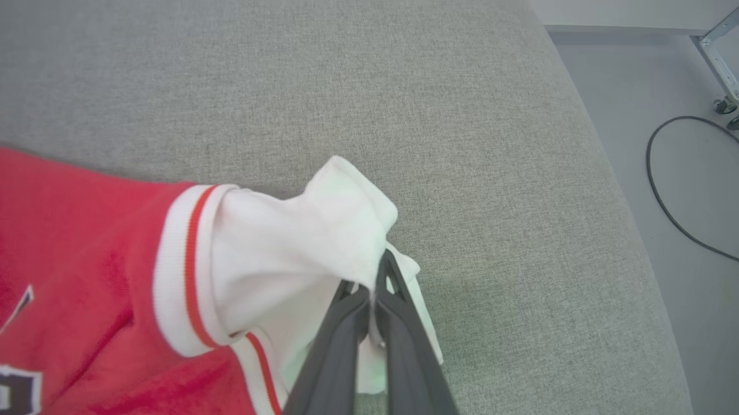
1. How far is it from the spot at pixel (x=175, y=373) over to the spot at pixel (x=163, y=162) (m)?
Roughly 0.116 m.
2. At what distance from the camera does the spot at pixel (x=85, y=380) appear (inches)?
Roughly 4.7 in.
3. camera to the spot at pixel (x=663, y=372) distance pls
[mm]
Roughly 166 mm.
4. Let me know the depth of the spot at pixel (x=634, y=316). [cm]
Roughly 17.4 cm.
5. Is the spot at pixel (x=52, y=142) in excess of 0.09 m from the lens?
Yep.
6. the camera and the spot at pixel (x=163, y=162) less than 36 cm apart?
Yep.
